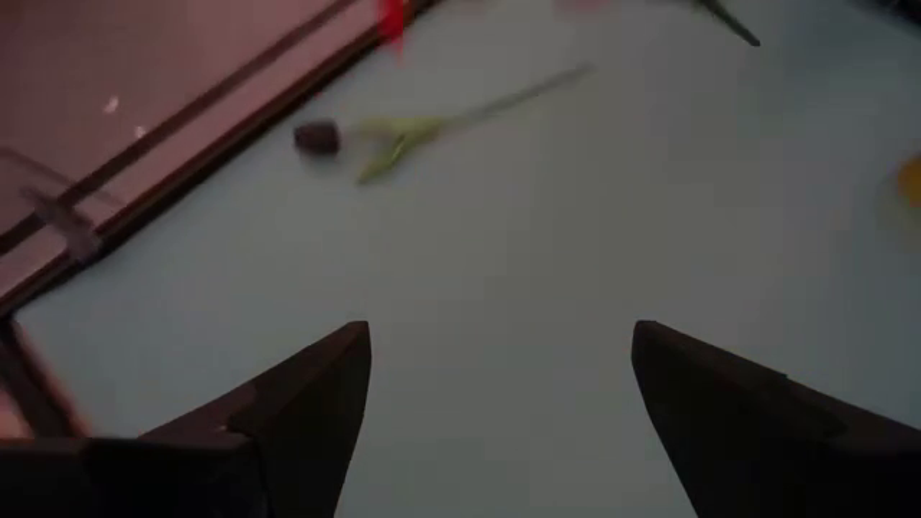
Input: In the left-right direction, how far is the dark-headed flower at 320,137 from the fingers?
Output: 15.3 cm left
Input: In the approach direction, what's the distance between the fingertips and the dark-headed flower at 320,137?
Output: 37.7 cm
